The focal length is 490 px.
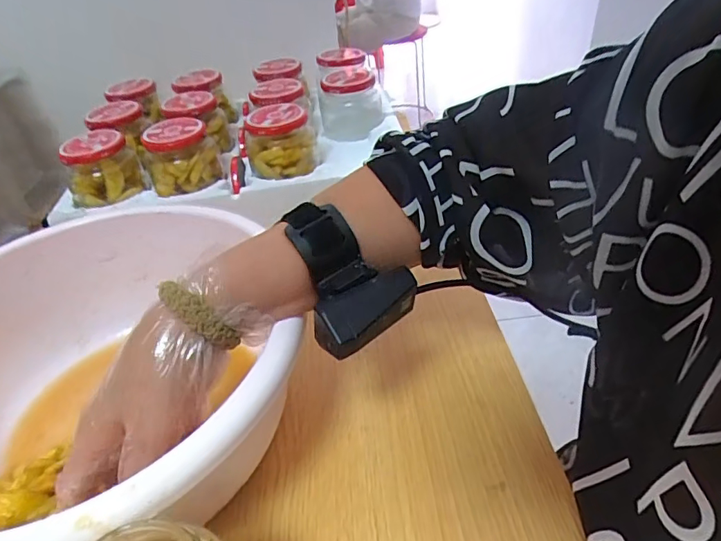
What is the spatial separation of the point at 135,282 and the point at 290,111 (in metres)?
0.252

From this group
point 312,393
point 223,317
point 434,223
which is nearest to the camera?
point 223,317

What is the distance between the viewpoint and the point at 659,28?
0.777 feet

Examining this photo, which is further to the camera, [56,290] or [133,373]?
[56,290]

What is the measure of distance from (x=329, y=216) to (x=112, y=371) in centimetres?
15.0

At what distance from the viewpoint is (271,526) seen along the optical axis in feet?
1.120

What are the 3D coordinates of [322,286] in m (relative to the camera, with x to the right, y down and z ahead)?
(-0.024, 0.010, 0.308)

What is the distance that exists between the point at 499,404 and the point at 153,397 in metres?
0.263

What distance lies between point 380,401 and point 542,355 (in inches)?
39.16

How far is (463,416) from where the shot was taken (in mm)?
391

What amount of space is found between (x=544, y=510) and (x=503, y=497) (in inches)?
1.05

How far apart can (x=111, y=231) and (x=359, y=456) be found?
11.51 inches

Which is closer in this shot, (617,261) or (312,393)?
(617,261)

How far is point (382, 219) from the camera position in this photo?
12.32 inches

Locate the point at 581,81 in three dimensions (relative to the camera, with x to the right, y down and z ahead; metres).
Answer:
(0.121, -0.103, 0.270)

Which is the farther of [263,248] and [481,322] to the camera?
[481,322]

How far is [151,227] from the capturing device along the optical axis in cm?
45.1

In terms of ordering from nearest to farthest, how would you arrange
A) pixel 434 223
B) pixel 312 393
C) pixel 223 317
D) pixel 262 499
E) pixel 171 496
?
pixel 171 496 → pixel 223 317 → pixel 434 223 → pixel 262 499 → pixel 312 393

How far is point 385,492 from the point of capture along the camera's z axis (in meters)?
0.350

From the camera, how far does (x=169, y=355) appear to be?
269 millimetres

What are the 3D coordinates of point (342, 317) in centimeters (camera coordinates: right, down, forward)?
(-1.1, 2.8, 29.3)

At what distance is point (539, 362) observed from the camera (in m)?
1.281

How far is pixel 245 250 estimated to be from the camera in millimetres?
301
